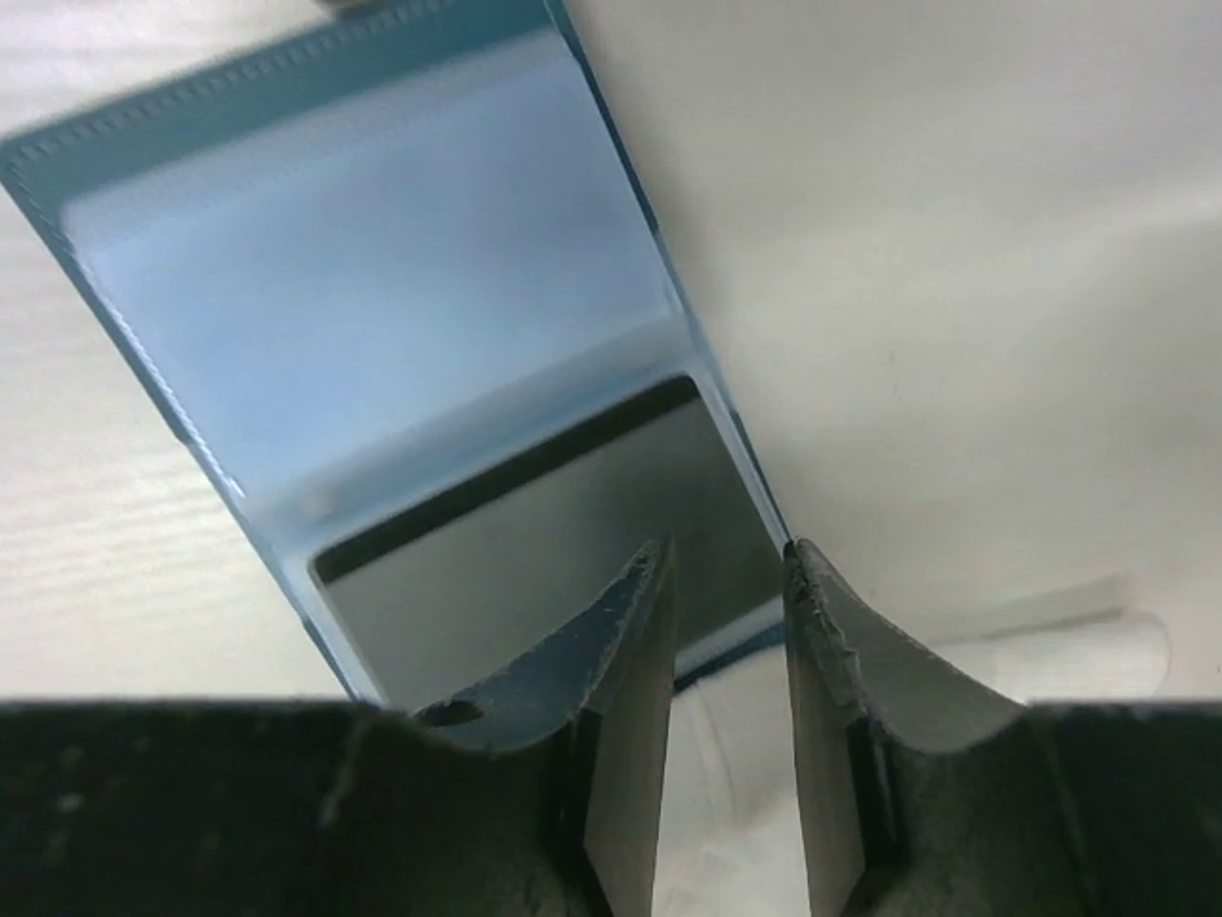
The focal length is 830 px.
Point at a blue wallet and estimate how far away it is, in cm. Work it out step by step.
Position in the image: (344, 220)
Opposite edges: (204, 470), (670, 272)
Span in the image = √((670 - 204)² + (470 - 272)²) = 506 px
Real span ≈ 9.7 cm
Distance from the camera = focal length × real span / span in the image = 830 × 9.7 / 506 = 15.9 cm
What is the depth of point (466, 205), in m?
0.158
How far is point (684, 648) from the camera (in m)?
0.181
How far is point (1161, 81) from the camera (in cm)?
20.5
